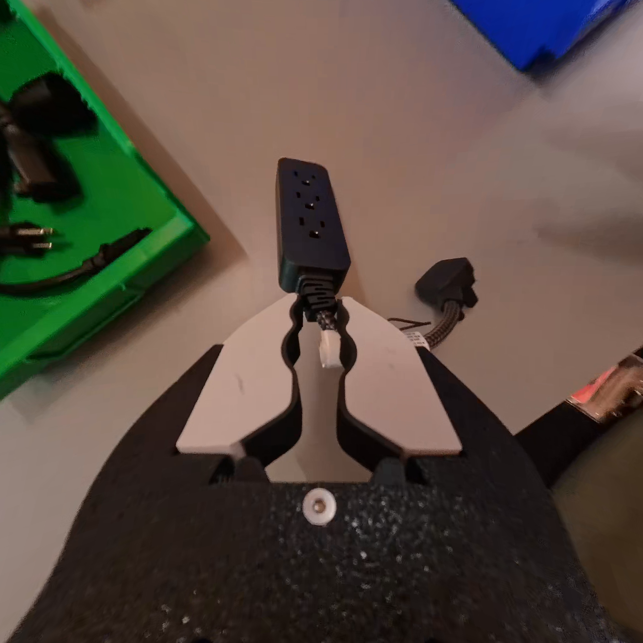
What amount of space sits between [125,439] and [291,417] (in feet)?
0.129

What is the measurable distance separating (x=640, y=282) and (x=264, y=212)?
31.5 centimetres

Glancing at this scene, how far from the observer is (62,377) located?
0.716 ft

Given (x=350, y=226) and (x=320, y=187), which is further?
(x=350, y=226)

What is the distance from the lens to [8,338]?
218mm

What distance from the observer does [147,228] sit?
0.685 ft

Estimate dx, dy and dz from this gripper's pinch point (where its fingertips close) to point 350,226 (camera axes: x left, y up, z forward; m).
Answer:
(-0.025, 0.069, 0.083)

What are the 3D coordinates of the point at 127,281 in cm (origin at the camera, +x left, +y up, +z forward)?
(12.6, 2.6, 17.5)

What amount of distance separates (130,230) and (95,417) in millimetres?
154

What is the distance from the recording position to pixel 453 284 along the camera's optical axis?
18.9cm

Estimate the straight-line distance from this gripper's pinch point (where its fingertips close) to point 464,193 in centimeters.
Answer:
17.7

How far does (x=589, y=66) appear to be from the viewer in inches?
9.18

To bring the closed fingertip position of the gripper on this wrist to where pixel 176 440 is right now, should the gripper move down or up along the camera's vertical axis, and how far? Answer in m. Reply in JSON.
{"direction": "down", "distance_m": 0.039}

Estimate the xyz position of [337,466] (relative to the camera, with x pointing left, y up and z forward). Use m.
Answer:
(-0.013, -0.114, 0.213)

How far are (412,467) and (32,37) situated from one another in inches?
16.84

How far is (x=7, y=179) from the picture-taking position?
0.741 ft

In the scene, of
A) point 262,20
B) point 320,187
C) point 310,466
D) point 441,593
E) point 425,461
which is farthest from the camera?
point 262,20

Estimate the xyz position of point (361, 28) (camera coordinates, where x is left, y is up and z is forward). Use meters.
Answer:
(-0.035, 0.257, 0.237)

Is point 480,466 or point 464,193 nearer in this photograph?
point 480,466

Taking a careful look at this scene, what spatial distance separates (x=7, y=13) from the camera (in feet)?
0.759

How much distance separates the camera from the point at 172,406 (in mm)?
72

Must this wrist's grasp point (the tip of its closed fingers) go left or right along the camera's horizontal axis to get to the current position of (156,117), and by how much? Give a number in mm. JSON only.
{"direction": "left", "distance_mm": 142}

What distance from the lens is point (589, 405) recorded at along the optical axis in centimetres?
24.3

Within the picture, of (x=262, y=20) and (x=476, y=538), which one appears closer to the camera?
(x=476, y=538)

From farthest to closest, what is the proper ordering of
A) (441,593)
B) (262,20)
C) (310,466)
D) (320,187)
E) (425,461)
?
(262,20) → (310,466) → (320,187) → (425,461) → (441,593)

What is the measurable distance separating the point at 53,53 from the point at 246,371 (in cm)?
18.1

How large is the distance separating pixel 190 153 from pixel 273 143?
7.2cm
